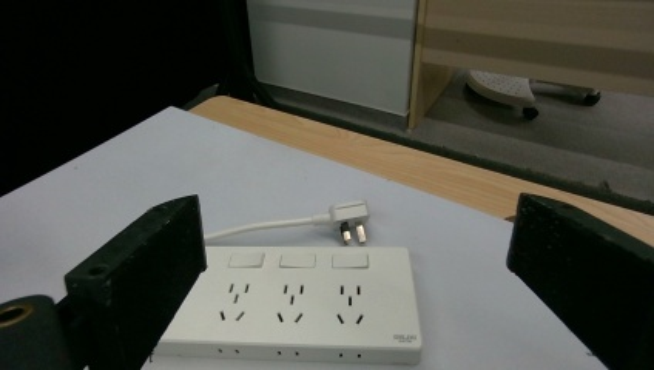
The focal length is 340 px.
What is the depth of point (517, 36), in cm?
112.0
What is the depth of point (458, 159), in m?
1.37
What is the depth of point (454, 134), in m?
1.48
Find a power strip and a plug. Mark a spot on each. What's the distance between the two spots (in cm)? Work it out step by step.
Power strip: at (292, 304), depth ≈ 24.9 cm
Plug: at (347, 213), depth ≈ 30.3 cm
Offset in the image plane ≈ 7.8 cm
Depth offset = 30.3 - 24.9 = 5.4 cm
Total distance = sqrt(offset in the image plane^2 + depth offset^2) = sqrt(7.8^2 + 5.4^2) = 9.5 cm
